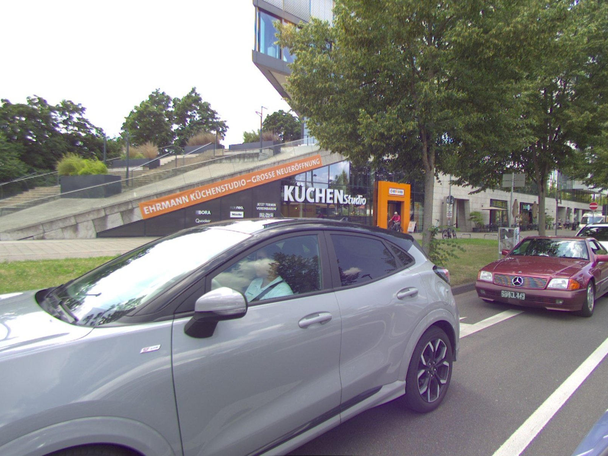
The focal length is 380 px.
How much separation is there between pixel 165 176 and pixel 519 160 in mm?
19521

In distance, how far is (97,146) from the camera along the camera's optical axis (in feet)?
150

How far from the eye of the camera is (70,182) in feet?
70.1

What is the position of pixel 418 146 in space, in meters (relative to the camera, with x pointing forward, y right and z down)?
(9.63, 2.97, -2.04)

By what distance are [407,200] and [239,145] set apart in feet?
47.0

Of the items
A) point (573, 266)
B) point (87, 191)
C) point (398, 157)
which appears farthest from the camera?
point (87, 191)

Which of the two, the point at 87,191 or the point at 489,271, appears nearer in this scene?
the point at 489,271

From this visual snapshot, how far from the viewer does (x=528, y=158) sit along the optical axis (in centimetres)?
1720

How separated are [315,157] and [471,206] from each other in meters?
23.1

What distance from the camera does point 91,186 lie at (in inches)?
697

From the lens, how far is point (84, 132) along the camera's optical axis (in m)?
43.4

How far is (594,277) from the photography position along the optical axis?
20.7 feet

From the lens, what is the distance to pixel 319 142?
9521 mm

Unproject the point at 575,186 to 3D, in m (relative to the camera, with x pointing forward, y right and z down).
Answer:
(68.39, 50.53, -7.37)

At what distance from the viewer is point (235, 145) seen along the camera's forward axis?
27.9 meters

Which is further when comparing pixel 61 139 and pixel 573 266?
pixel 61 139

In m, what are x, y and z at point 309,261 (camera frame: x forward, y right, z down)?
(4.02, 0.06, 0.34)

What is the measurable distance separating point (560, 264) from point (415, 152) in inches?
183

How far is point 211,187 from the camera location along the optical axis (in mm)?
20845

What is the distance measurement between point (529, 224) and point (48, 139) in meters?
56.6

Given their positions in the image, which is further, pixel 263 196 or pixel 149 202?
pixel 263 196

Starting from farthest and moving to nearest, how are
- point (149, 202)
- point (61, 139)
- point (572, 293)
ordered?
point (61, 139) → point (149, 202) → point (572, 293)

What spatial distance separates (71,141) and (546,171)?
46.6 m
